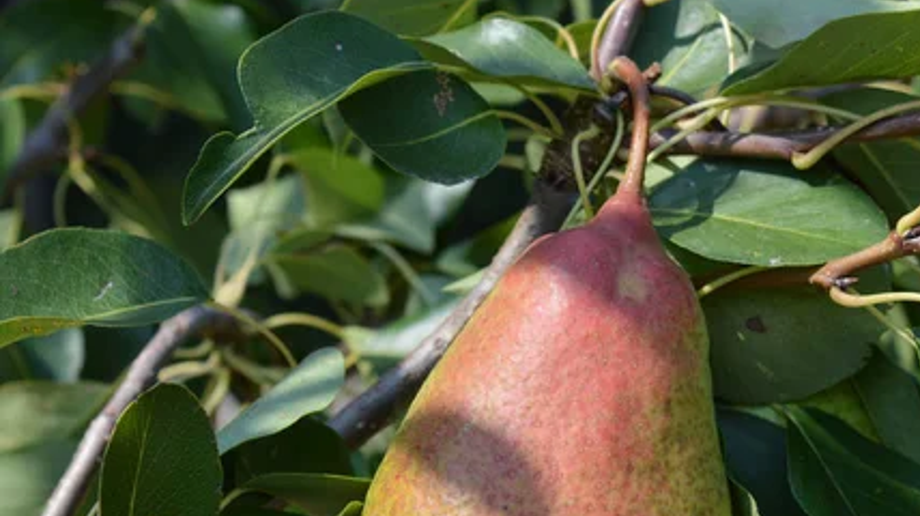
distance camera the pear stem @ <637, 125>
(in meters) I'd estimate 0.451 m.
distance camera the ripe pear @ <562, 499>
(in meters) I'd estimate 0.414 m.
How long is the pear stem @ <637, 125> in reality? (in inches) Probably 1.0 in.
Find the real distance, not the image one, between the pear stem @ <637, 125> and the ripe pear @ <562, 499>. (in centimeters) They're about 7.8 cm apart.
